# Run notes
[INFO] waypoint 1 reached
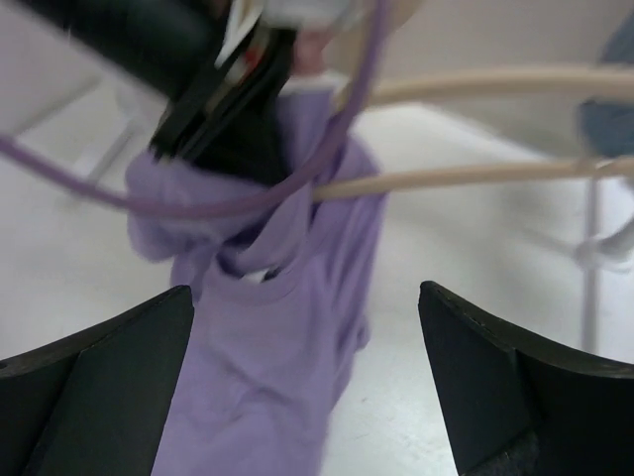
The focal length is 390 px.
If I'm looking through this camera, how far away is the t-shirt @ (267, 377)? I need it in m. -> approximately 0.359 metres
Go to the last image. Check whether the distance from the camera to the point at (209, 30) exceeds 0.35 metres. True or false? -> false
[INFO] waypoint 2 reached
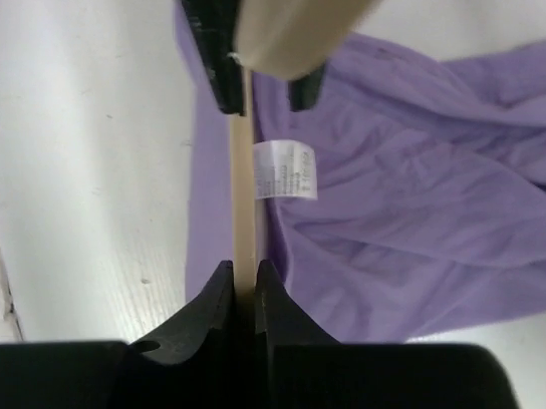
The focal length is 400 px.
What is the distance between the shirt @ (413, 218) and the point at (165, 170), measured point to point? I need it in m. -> approximately 0.206 metres
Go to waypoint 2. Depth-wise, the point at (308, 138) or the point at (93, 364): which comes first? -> the point at (93, 364)
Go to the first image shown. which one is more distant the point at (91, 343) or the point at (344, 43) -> the point at (344, 43)
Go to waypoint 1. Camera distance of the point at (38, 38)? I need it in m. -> approximately 0.591 metres
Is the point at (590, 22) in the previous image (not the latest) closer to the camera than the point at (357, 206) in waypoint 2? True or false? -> false
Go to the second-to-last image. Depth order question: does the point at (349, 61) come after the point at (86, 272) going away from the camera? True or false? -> true
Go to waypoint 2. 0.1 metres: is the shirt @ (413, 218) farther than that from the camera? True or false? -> true
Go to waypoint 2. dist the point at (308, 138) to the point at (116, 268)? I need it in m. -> approximately 0.191 metres
